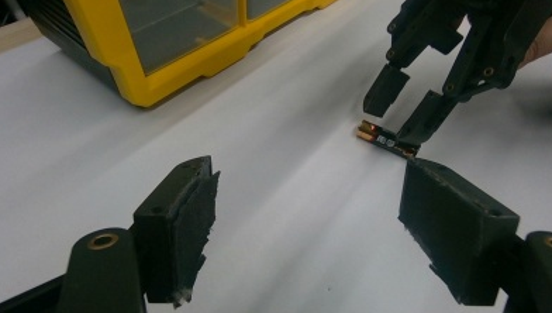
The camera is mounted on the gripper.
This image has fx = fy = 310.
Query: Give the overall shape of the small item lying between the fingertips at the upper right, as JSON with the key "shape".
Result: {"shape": "elongated"}
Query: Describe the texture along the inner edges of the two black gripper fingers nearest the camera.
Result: rough and ragged
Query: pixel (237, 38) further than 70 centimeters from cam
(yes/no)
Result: no
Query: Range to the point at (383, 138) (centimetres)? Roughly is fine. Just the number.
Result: 24
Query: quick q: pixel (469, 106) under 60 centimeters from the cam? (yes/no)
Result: yes
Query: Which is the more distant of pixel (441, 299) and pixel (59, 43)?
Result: pixel (59, 43)
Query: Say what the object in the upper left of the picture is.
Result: It is a yellow-framed case or organizer with clear panels.
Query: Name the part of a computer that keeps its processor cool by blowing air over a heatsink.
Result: a cooling fan
